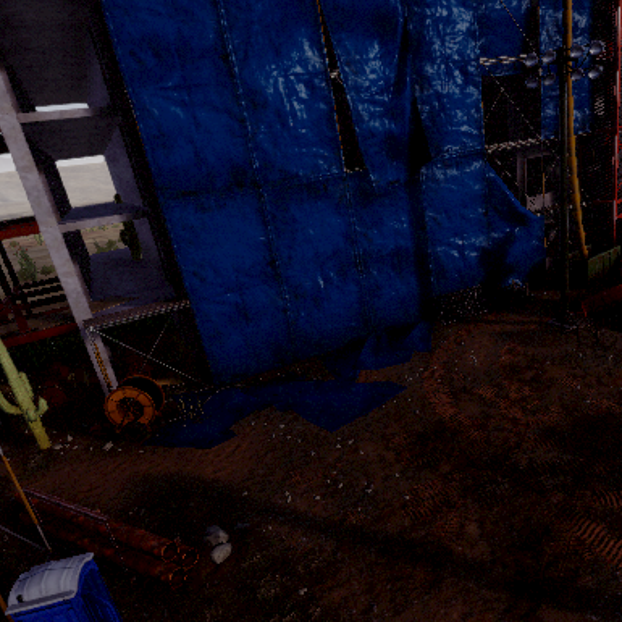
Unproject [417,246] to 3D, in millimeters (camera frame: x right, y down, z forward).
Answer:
(5530, -3205, 26195)

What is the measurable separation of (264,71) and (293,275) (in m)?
8.19

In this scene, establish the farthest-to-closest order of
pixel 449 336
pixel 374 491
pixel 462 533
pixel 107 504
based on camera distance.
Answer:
pixel 449 336, pixel 107 504, pixel 374 491, pixel 462 533

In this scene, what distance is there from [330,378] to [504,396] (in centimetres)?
770

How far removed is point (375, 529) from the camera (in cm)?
1257

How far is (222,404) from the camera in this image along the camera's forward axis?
21551 millimetres

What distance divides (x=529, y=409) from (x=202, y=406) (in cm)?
1289

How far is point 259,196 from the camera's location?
23.0 meters

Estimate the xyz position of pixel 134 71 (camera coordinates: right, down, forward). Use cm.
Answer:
(-608, -843, 2077)

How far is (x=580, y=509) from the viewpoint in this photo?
11.5m

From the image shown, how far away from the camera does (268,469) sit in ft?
53.9

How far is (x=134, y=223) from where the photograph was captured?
126ft

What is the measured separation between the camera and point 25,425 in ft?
77.7

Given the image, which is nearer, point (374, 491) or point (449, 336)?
point (374, 491)

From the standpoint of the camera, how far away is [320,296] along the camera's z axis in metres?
24.8

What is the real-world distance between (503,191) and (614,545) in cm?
2059

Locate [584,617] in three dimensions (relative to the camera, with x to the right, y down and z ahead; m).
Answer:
(5.22, 5.90, 8.73)

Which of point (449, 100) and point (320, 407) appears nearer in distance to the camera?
point (320, 407)

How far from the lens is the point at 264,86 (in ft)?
73.3

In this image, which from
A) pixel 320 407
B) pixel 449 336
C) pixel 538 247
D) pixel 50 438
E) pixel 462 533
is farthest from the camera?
pixel 538 247

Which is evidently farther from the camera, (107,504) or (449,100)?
(449,100)

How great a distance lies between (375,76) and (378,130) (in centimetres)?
213

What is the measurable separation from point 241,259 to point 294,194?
366 cm
